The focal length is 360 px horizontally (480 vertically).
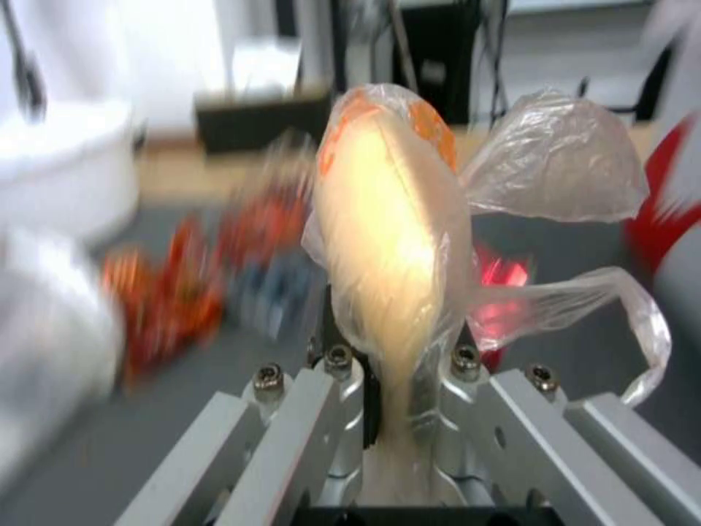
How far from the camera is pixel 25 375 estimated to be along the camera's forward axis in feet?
0.686

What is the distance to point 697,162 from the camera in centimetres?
23.1

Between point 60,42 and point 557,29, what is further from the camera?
point 557,29

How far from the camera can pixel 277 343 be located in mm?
267

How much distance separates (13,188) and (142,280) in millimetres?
206

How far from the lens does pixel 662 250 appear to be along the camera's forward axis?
0.860 feet

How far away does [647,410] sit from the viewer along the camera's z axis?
0.655ft

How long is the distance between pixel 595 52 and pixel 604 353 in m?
2.615

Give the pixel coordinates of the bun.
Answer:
(393, 218)

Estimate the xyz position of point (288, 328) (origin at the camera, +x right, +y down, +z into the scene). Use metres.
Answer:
(-0.049, 0.038, 0.278)

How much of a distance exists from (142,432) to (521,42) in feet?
8.681

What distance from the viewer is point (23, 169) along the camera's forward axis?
365 millimetres

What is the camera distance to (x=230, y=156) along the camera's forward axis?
1.964ft

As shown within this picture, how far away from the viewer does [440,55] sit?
2266 mm

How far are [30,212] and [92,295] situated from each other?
9.59 inches

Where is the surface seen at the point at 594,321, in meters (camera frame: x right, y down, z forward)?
(0.176, 0.031, 0.252)

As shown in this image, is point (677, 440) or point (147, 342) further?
point (147, 342)

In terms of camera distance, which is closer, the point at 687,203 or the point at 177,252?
the point at 687,203
